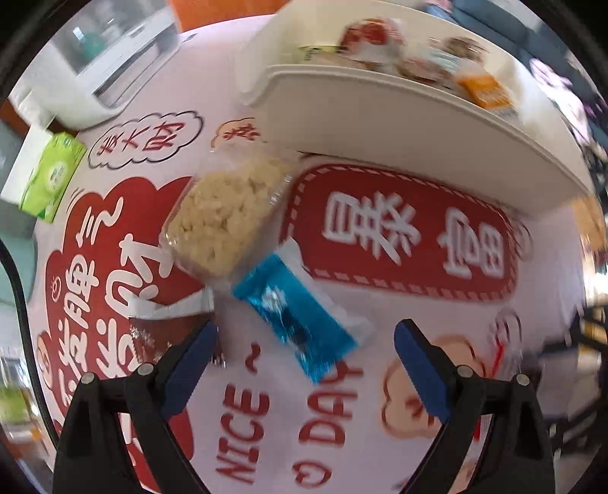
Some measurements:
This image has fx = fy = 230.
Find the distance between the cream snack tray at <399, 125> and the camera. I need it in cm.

Its depth is about 12 cm.

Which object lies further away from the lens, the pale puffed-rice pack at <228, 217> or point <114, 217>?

Farther: point <114, 217>

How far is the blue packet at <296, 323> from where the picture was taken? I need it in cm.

I'd say 13 cm.

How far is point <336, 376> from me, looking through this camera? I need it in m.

Roughly 0.14 m.

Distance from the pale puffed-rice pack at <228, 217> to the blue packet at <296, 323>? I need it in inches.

I get 3 in.

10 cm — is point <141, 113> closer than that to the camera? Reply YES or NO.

NO.

